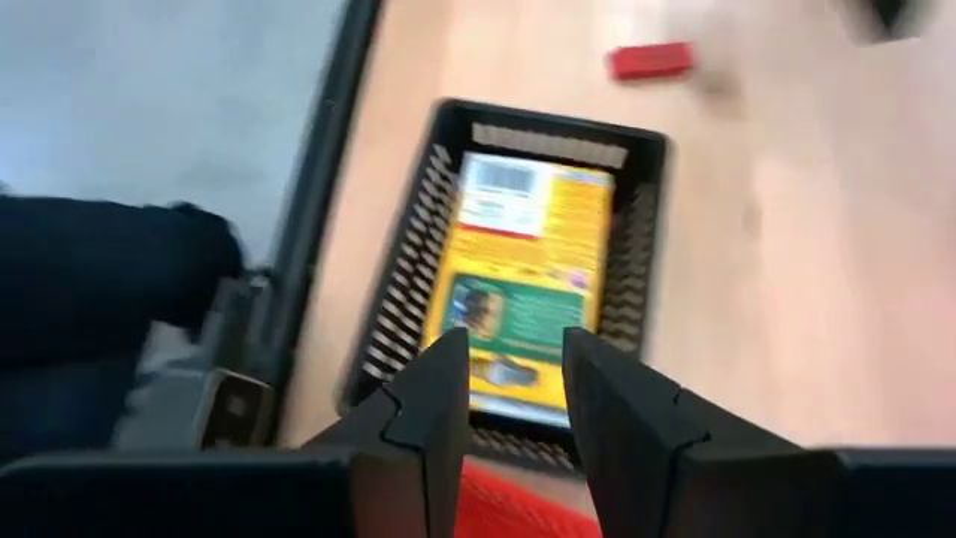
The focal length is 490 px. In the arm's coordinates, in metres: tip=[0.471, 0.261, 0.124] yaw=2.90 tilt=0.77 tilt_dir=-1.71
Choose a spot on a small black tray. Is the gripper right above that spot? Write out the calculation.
Small black tray: at (643, 238)
Going straight down, the gripper lands at: (524, 406)
Offset right in the picture: about 0.055 m
Offset up in the picture: about 0.071 m
Picture right, in the arm's axes = (cos(yaw), sin(yaw)) = (cos(2.90), sin(2.90)) = (-0.971, 0.239)
Picture up, in the arm's axes = (-sin(yaw), cos(yaw)) = (-0.239, -0.971)
Move = offset right * picture right + offset up * picture up = 0.055 * (-0.971, 0.239) + 0.071 * (-0.239, -0.971) = (-0.070, -0.056) m
New position = tip + move = (0.471, 0.261) + (-0.070, -0.056) = (0.401, 0.205) m
Distance to move = sqrt((-0.070)^2 + (-0.056)^2) = 0.090 m
Lined up (within 0.02 m)? 0.090 >= 0.02, so no
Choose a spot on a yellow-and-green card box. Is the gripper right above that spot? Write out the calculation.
Yellow-and-green card box: at (532, 277)
Going straight down, the gripper lands at: (524, 406)
Offset right in the picture: about 0.005 m
Offset up in the picture: about 0.057 m
Picture right, in the arm's axes = (cos(yaw), sin(yaw)) = (cos(2.90), sin(2.90)) = (-0.971, 0.239)
Picture up, in the arm's axes = (-sin(yaw), cos(yaw)) = (-0.239, -0.971)
Move = offset right * picture right + offset up * picture up = 0.005 * (-0.971, 0.239) + 0.057 * (-0.239, -0.971) = (-0.018, -0.054) m
New position = tip + move = (0.471, 0.261) + (-0.018, -0.054) = (0.453, 0.207) m
Distance to move = sqrt((-0.018)^2 + (-0.054)^2) = 0.057 m
Lined up (within 0.02 m)? 0.057 >= 0.02, so no
